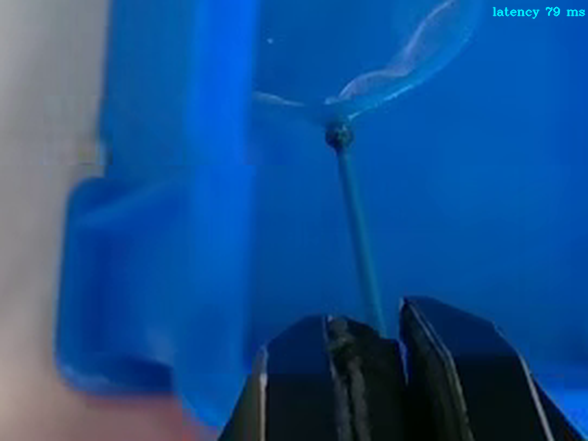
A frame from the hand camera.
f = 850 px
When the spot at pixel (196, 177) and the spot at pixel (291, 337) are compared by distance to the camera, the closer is the spot at pixel (291, 337).
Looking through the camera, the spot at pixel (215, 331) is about 123mm away.
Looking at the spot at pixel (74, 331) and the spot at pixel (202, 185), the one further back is the spot at pixel (74, 331).
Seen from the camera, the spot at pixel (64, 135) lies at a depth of 211mm.
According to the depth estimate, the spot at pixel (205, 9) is 132mm from the camera.
